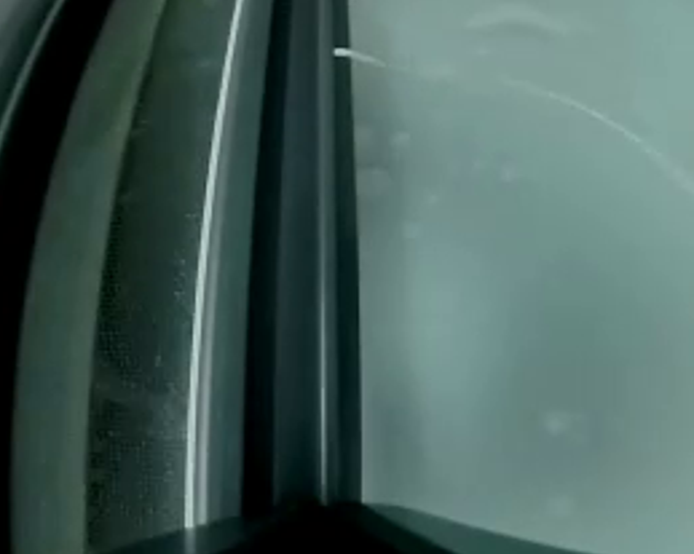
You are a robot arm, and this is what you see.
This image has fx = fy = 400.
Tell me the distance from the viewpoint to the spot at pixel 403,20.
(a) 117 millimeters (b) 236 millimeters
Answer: (b)
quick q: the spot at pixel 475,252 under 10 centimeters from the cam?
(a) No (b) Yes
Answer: (a)
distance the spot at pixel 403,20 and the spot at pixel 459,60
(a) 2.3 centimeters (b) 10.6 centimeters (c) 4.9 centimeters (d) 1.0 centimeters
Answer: (c)
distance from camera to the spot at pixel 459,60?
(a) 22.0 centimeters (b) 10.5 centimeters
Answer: (a)
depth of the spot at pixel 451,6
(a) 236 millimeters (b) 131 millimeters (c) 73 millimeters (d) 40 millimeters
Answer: (a)
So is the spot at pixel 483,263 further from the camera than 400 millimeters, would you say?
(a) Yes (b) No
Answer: (b)
